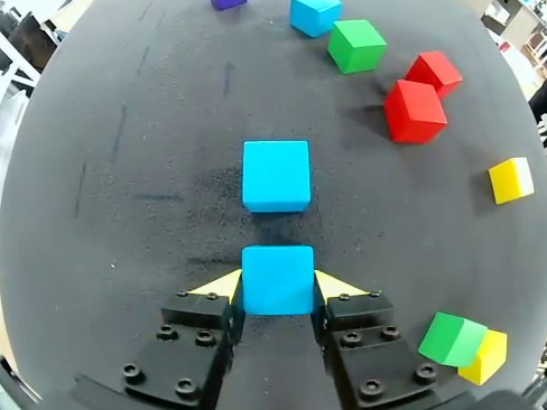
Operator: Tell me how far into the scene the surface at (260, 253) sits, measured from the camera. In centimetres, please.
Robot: 9.6 cm
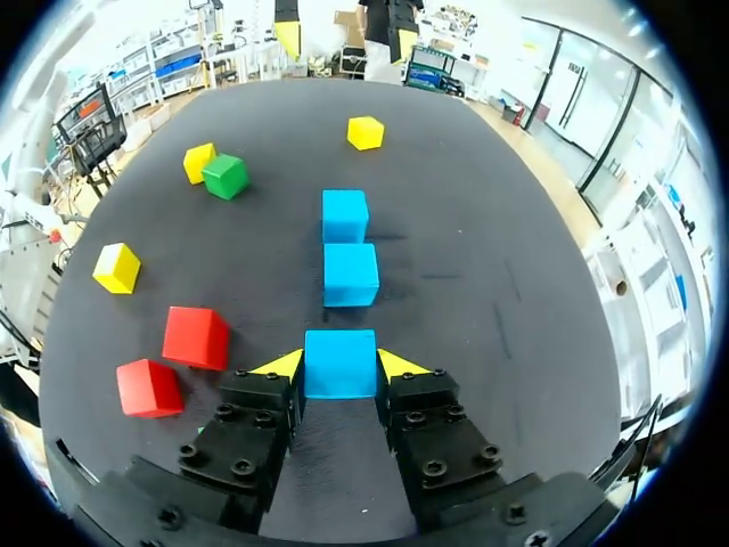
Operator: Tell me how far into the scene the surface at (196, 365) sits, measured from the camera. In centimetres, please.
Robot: 10.4 cm
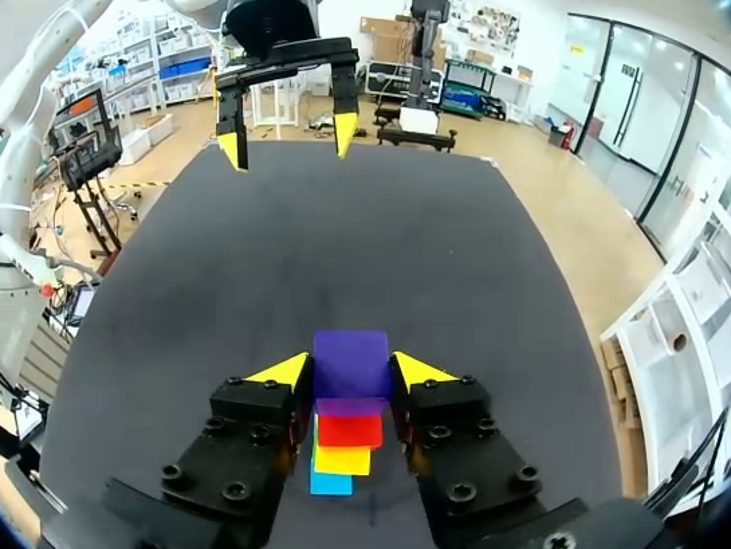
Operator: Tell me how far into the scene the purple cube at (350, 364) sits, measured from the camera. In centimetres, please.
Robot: 10.6 cm
